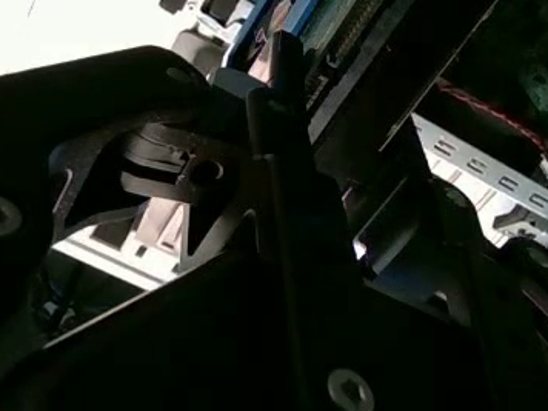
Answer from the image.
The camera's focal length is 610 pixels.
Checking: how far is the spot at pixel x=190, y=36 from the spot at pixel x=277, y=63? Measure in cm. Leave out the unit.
35.9

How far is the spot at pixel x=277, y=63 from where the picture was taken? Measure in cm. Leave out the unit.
13.2

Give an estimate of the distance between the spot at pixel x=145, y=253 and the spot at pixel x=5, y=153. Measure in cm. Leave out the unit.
55.2

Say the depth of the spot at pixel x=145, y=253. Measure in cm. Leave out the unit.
61.9

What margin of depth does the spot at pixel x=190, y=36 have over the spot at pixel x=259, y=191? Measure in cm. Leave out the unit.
37.4

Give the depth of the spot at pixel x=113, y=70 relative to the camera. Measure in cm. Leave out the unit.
10.0

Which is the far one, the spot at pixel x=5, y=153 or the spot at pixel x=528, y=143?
spot at pixel x=528, y=143

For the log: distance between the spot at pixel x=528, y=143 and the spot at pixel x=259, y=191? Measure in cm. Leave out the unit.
27.8

